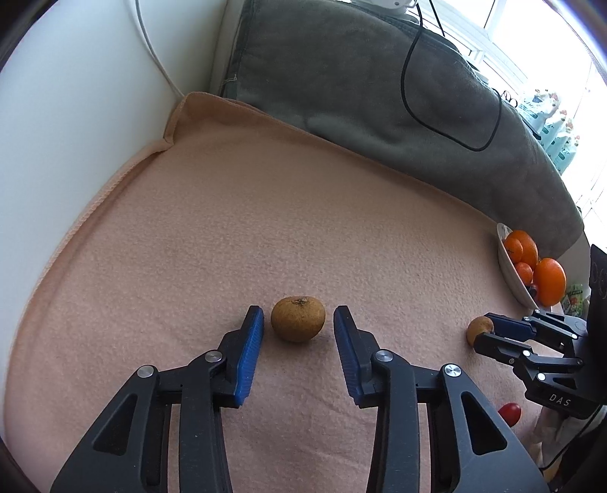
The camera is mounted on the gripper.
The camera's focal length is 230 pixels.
Input: How wide must the gripper open to fit around the brown fruit at (298, 319)? No need to be exact.
Output: 28 mm
Input: From the camera's point of view, is the brown fruit at (298, 319) or the grey cushion at (341, 76) farther away?
Output: the grey cushion
